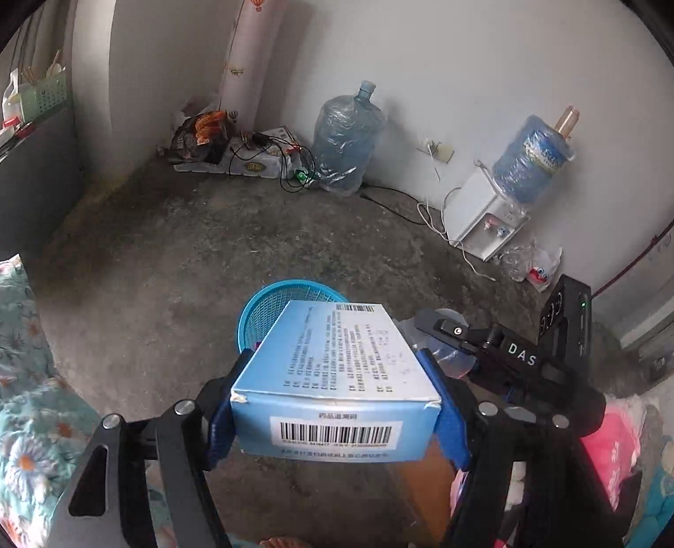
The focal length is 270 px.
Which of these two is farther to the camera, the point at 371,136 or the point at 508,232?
the point at 508,232

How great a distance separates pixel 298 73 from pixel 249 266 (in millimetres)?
878

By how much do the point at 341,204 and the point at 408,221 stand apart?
332mm

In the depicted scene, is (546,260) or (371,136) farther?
(546,260)

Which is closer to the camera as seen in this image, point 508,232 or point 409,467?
point 409,467

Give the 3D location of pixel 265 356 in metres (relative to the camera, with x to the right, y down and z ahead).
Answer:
(-0.029, 0.033, 0.104)

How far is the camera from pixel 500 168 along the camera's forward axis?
989mm

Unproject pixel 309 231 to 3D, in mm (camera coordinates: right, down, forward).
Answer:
(-99, -153, 962)

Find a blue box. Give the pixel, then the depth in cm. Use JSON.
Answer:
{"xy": [337, 379], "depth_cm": 9.1}

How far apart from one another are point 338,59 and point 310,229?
759mm

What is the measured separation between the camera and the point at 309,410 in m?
0.077

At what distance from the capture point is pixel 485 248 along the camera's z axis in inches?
48.66

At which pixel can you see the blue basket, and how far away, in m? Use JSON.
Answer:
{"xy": [266, 308], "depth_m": 0.545}

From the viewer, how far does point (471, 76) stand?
2.703ft

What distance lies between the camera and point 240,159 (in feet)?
3.110

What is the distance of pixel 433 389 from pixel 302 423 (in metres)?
0.047

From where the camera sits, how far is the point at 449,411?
0.074 meters

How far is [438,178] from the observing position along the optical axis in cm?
124.8

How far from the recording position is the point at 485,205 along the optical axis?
1.035 m
